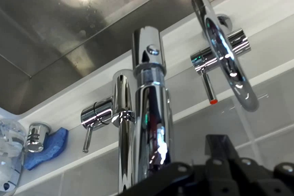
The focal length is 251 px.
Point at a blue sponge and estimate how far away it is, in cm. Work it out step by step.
Location: (49, 147)
Endpoints: (27, 169), (67, 129)
Size in the image = sqrt((67 - 27)^2 + (169 - 129)^2) = 57 px
Actual size: about 12.7 cm
Depth = focal length * actual size / size in the image = 251 * 12.7 / 57 = 55.9 cm
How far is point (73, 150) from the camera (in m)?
0.565
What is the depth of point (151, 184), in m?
0.108
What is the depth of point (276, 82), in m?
0.421
